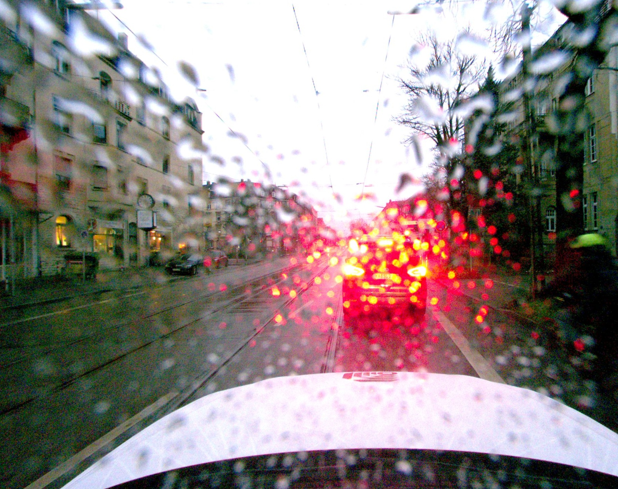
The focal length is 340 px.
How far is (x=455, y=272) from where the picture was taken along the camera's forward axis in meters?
14.7

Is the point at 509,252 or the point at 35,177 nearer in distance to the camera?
the point at 509,252

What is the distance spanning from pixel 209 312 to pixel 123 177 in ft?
72.9

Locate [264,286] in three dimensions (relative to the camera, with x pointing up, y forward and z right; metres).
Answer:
(-1.66, 14.03, -1.64)

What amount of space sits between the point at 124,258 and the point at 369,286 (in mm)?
26376

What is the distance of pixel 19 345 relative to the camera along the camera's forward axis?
6713 millimetres

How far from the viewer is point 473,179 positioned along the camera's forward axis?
20.6m

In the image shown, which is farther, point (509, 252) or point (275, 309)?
point (509, 252)

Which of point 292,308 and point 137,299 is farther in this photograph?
point 137,299

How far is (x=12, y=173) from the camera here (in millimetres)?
20303

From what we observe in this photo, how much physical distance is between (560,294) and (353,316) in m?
4.17

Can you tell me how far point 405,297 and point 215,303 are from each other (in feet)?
19.0

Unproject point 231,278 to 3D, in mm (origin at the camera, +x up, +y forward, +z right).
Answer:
(-1849, 19598, -4020)

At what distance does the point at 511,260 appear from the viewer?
1629cm

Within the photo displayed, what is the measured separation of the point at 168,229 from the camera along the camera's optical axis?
114ft

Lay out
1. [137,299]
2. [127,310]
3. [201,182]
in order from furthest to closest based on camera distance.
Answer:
[201,182]
[137,299]
[127,310]

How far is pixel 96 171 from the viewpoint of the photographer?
25390 mm

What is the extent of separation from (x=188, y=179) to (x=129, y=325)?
34.3 m

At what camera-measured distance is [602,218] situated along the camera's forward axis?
16616 mm

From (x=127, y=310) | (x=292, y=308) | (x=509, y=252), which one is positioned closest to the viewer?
(x=292, y=308)

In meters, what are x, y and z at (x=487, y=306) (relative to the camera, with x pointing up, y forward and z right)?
(-1.60, 7.97, 4.63)

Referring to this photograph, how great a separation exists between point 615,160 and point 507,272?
29.7 feet

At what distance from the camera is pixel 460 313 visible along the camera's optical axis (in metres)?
7.27
